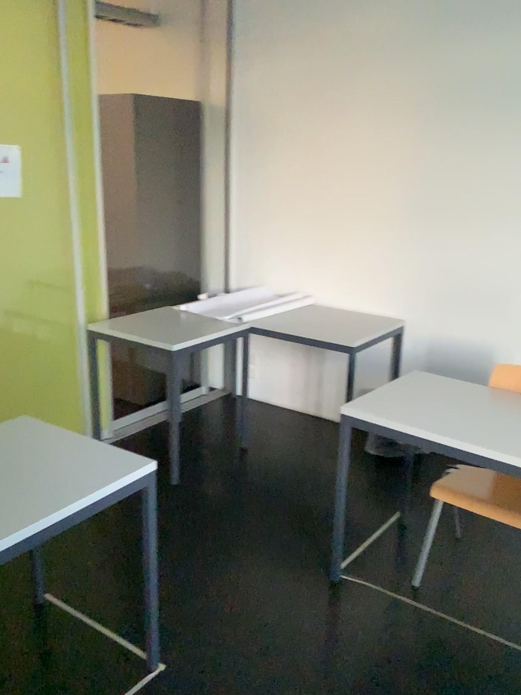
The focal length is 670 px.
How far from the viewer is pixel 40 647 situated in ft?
7.26

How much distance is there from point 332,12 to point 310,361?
1.98 m

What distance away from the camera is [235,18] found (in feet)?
13.1

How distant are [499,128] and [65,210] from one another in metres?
2.15

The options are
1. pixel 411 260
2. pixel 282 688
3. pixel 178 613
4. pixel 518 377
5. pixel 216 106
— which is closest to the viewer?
pixel 282 688

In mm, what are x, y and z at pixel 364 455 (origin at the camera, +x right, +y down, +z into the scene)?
(572, 596, 3672)

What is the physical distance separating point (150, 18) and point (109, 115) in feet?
3.14

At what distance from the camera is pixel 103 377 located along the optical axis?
378 centimetres

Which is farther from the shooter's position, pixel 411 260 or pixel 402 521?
pixel 411 260

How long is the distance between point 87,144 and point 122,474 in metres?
2.05

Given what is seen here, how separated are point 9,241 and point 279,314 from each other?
1.42 metres

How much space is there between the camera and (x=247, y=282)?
14.3ft

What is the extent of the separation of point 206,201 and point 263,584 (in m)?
2.61

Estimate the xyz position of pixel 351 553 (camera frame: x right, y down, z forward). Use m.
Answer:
(0.38, 0.85, 2.76)

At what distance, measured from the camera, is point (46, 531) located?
1.63 metres

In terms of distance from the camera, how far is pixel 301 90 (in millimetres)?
3813

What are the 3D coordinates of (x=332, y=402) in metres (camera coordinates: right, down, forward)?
(0.45, 0.34, 4.15)

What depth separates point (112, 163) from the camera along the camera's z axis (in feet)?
12.8

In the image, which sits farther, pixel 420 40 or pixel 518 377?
pixel 420 40

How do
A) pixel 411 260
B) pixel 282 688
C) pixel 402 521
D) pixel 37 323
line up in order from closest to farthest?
pixel 282 688
pixel 402 521
pixel 37 323
pixel 411 260

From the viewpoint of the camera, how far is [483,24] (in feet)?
10.4

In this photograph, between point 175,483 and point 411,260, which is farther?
point 411,260

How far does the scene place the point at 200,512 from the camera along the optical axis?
308 cm
